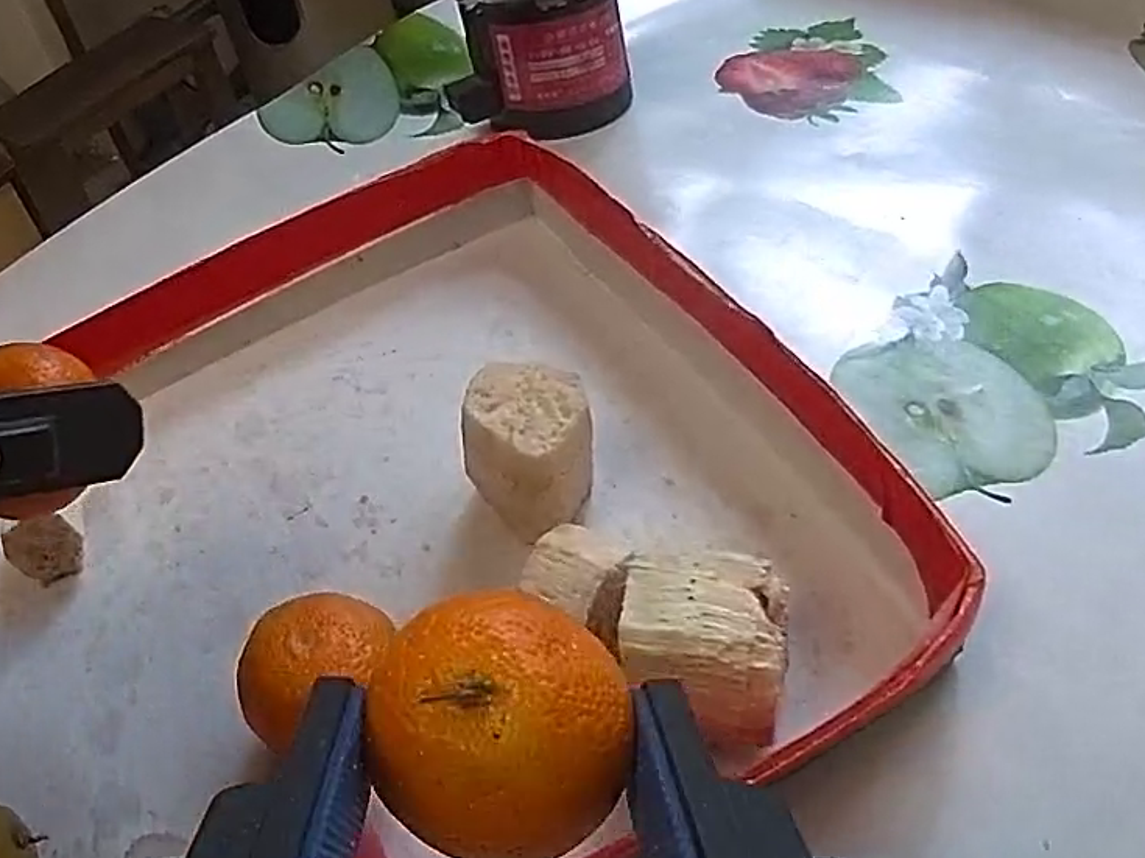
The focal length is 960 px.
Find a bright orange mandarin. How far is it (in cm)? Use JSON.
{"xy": [496, 724], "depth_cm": 10.7}
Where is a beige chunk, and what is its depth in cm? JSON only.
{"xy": [530, 430], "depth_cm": 19.9}
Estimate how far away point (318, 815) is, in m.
0.093
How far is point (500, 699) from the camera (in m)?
0.108
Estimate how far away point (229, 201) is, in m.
0.340
